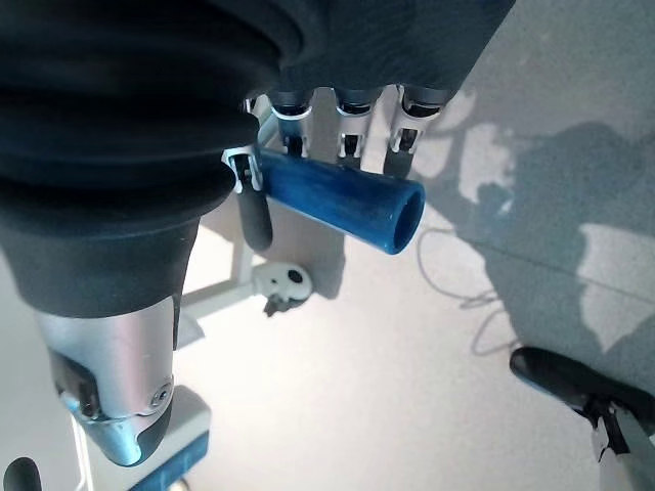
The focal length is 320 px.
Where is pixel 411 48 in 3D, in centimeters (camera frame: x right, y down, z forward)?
(2.5, -5.4, 8.1)

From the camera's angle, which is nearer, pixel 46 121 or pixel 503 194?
pixel 46 121

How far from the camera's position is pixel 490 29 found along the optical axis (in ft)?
0.28

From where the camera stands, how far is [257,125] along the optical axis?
0.07 m

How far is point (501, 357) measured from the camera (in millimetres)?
477

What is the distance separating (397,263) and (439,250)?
0.07 m

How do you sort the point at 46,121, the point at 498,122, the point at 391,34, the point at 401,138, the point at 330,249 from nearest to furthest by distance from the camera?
the point at 46,121
the point at 391,34
the point at 401,138
the point at 498,122
the point at 330,249

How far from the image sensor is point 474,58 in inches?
3.70

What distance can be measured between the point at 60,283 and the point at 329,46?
0.259 feet

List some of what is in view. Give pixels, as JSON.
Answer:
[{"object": "blue grip", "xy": [338, 199]}]

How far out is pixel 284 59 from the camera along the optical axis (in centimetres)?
6.7

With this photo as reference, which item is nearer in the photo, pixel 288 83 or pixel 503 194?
pixel 288 83

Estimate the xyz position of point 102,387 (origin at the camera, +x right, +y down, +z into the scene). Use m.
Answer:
(-0.064, 0.038, 0.098)

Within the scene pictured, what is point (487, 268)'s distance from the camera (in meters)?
0.45

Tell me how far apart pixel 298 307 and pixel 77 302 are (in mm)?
586

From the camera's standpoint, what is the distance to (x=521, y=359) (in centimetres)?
46.0

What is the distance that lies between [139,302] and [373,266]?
47.8 centimetres

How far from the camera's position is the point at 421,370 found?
1.775 feet
